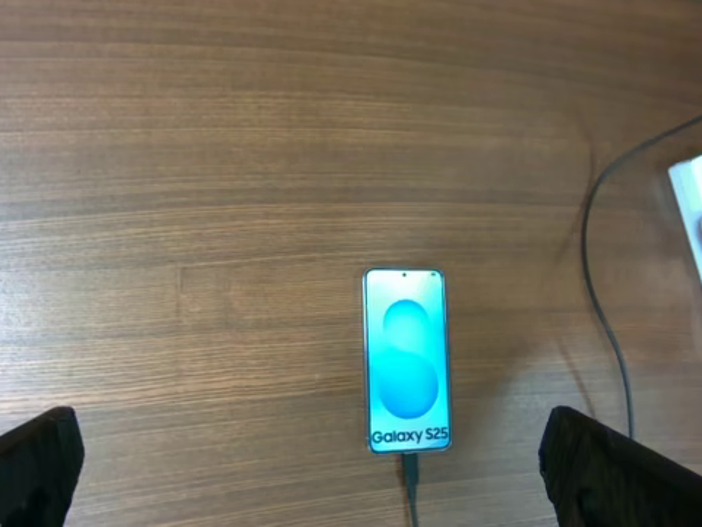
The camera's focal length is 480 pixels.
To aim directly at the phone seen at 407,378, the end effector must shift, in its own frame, down.
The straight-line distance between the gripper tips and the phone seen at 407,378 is 303 mm.
